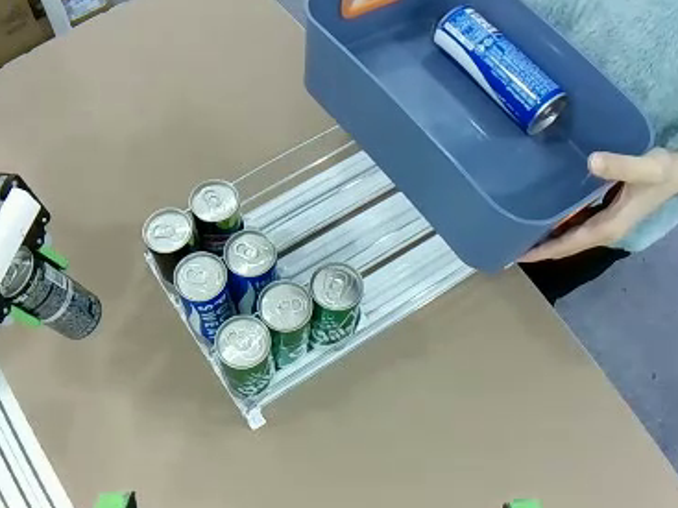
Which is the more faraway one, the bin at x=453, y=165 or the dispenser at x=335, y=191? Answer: The dispenser.
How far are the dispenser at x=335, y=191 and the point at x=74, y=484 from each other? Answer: 0.470 meters.
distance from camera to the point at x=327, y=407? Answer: 0.715 meters.
